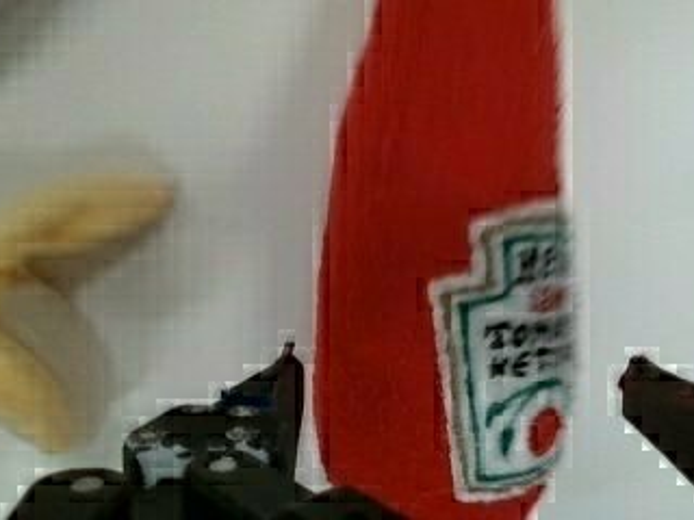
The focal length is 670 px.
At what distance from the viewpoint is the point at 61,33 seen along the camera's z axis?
0.22 metres

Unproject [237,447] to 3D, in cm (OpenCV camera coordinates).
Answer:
(-1.8, 3.0, 10.7)

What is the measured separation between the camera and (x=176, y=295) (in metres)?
0.22

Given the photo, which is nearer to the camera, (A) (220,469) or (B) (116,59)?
(A) (220,469)

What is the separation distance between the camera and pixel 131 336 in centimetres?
22.4

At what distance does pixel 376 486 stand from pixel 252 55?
142 millimetres

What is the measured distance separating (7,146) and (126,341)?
76 millimetres

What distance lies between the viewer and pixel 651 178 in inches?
8.85

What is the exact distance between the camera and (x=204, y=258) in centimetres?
22.3

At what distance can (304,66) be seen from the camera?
22.1cm

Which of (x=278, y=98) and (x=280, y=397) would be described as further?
(x=278, y=98)

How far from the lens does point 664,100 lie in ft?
0.73

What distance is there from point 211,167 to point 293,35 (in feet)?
0.17

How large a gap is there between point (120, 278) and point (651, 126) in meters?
0.18

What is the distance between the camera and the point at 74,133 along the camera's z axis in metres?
0.22

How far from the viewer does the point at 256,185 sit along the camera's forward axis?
0.728 ft

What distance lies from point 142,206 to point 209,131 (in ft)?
0.11

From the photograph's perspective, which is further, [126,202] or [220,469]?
[126,202]

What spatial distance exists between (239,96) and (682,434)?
0.525ft

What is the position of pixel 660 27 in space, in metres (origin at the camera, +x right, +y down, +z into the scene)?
(0.103, -0.077, 0.223)

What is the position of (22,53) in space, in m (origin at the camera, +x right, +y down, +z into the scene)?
(-0.107, -0.068, 0.219)
